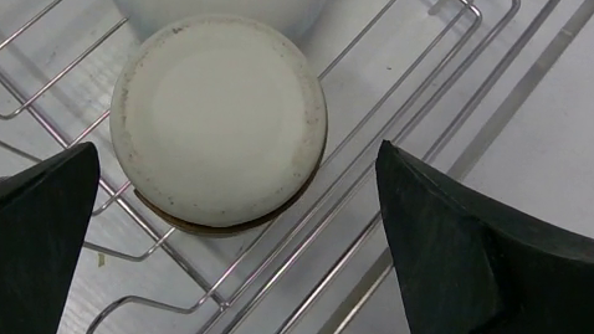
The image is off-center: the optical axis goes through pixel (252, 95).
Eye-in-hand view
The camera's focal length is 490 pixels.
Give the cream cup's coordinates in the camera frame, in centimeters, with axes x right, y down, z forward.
(-1.0, 0.6, 14.1)
